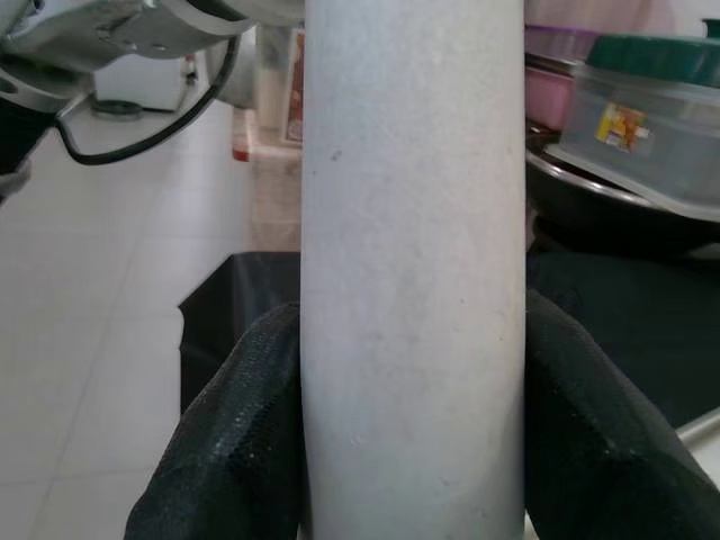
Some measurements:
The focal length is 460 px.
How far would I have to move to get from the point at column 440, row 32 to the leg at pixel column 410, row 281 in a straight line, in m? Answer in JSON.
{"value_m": 0.034}
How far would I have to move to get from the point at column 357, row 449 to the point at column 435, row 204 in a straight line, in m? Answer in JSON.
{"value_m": 0.036}
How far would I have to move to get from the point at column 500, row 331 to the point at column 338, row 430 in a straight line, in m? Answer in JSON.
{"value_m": 0.027}
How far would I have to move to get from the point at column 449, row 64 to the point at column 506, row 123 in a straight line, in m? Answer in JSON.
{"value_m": 0.012}
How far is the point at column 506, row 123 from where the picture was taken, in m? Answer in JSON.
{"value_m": 0.067}
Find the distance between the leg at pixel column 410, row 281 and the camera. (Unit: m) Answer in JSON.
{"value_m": 0.062}
